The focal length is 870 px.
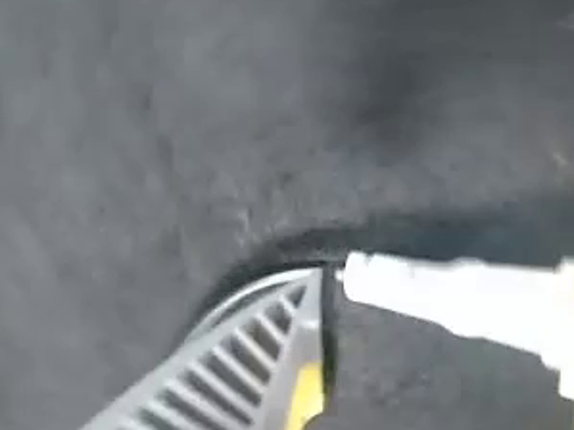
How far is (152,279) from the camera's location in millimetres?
156

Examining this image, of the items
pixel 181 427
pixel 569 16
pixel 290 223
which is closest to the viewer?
pixel 181 427

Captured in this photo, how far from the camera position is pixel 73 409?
172mm

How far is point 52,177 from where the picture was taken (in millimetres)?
149

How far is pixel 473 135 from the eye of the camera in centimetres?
13.6

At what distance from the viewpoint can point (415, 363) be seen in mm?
157

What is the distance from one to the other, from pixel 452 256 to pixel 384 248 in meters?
0.011

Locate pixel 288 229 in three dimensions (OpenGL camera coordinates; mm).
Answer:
(0, -2, -148)

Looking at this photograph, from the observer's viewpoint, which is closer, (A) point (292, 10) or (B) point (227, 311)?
(A) point (292, 10)

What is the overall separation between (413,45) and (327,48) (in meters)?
0.013

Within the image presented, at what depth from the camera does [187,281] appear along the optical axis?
0.155 metres

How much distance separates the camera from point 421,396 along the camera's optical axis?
0.527 feet

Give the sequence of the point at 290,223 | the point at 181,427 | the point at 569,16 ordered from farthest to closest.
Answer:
1. the point at 290,223
2. the point at 569,16
3. the point at 181,427

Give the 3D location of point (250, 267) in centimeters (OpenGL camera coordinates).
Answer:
(-0.6, -0.9, -15.3)

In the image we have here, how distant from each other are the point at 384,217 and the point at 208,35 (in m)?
0.041

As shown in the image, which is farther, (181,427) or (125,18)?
(125,18)

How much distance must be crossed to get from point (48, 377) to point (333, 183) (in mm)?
67

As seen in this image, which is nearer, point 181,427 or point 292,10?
point 181,427

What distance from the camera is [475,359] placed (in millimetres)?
156

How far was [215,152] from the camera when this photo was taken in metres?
0.143

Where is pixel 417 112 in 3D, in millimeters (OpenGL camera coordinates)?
(20, 16, -135)

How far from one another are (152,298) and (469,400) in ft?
0.196
